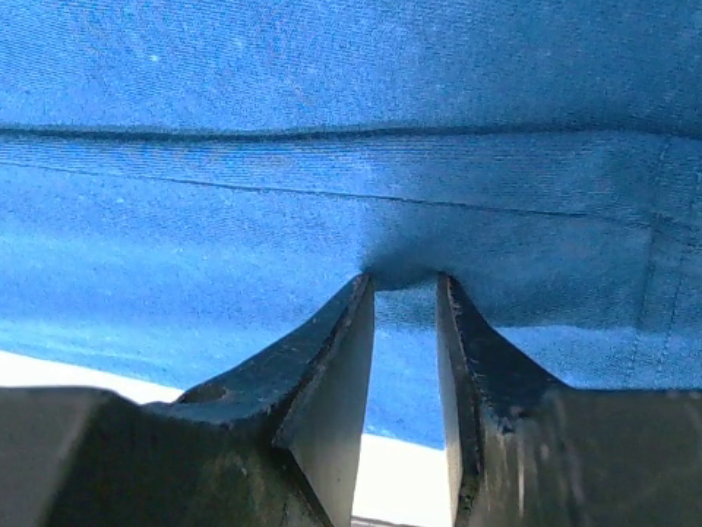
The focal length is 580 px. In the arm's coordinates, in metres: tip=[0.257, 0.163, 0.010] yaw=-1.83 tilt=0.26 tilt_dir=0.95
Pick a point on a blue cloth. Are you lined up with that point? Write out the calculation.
Blue cloth: at (582, 94)
Spot straight below the gripper: (403, 287)
Error right in the picture ≈ 0.035 m
Error up in the picture ≈ 0.061 m
Picture right, in the arm's axes = (cos(yaw), sin(yaw)) = (cos(-1.83), sin(-1.83)) = (-0.256, -0.967)
Picture up, in the arm's axes = (-sin(yaw), cos(yaw)) = (0.967, -0.256)
Move = error right × picture right + error up × picture up = 0.035 × (-0.256, -0.967) + 0.061 × (0.967, -0.256) = (0.050, -0.049) m
Target = tip + move = (0.257, 0.163) + (0.050, -0.049) = (0.307, 0.114) m
Length of the move = √(0.050² + (-0.049)²) = 0.070 m
Lined up (within 0.02 m)? 0.070 ≥ 0.02, so no
